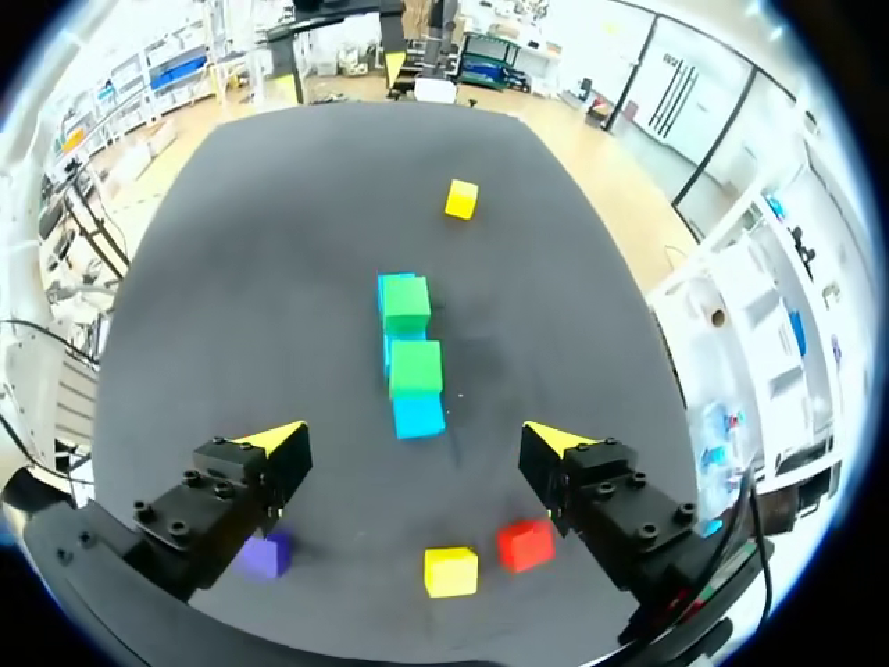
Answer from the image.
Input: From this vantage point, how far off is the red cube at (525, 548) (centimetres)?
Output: 14.9
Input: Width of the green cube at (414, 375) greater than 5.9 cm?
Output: no
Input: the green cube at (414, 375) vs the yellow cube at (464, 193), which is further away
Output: yellow cube
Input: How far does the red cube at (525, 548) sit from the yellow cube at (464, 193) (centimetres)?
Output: 33.3
